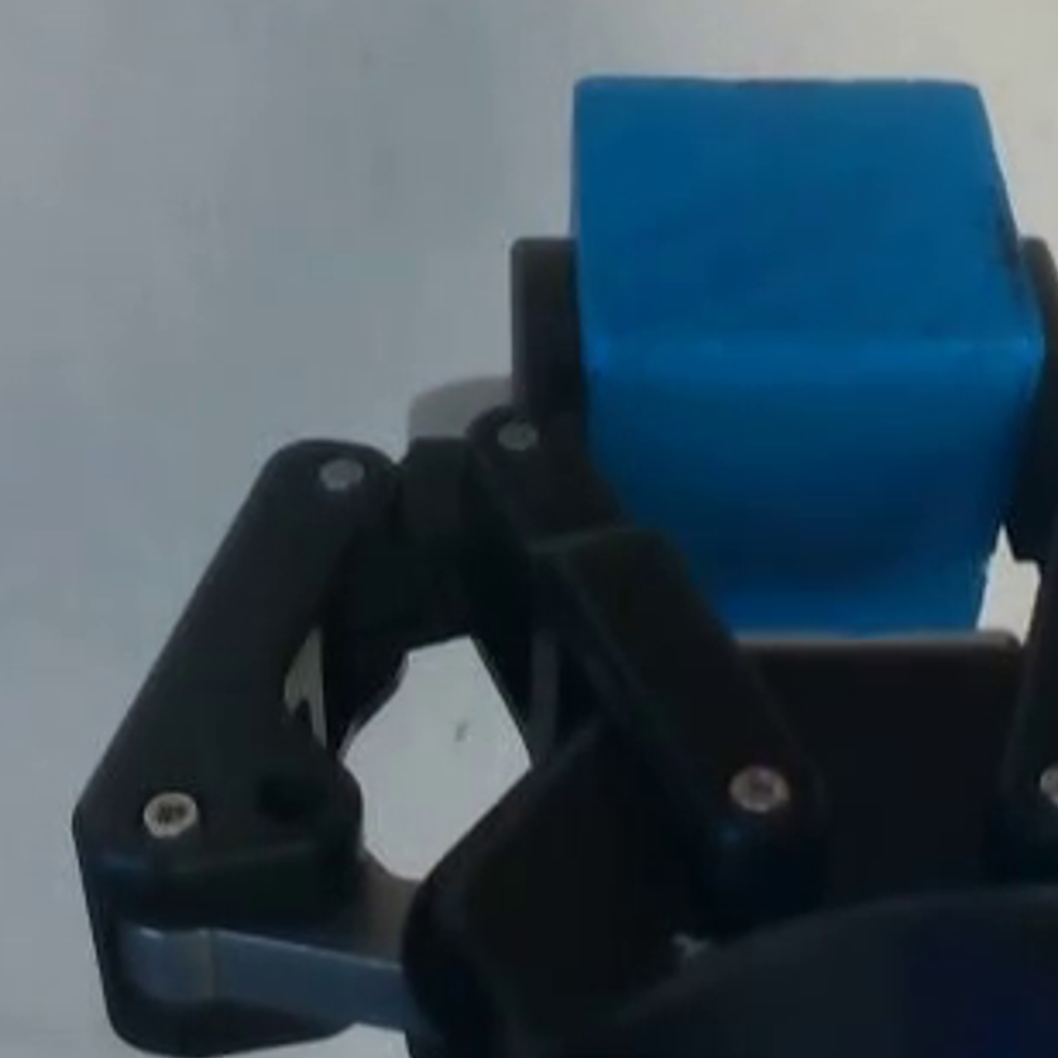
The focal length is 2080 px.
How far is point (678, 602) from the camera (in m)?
0.152
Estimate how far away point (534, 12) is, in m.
0.378
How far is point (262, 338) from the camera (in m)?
0.436
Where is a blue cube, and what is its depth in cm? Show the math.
Pixel: (812, 334)
Opposite edges: (585, 355), (1042, 355)
Size in the image = 1042 − 585 = 457 px
Physical size ≈ 4.1 cm
Depth = focal length × physical size / size in the image = 2080 × 4.1 / 457 = 18.7 cm
